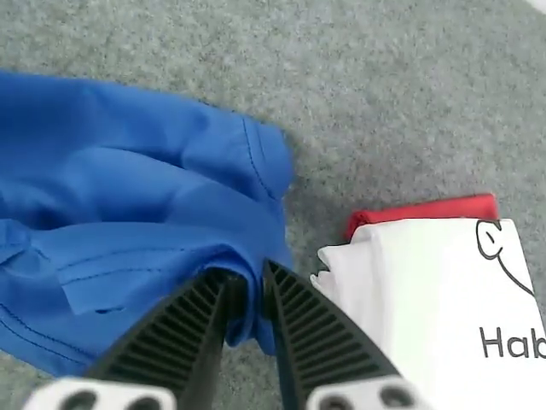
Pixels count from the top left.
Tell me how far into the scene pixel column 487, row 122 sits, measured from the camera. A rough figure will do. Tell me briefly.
Somewhere near 14 in.
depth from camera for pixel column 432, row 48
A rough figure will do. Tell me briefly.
Somewhere near 14 in.
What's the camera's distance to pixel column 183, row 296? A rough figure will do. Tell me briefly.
Somewhere near 4 in.
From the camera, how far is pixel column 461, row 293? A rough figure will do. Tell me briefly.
Depth: 10 in.
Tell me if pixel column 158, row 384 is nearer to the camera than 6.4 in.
Yep
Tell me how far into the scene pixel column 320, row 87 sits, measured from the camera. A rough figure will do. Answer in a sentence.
The depth is 12 in.
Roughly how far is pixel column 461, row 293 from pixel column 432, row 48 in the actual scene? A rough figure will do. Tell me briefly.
roughly 9 in
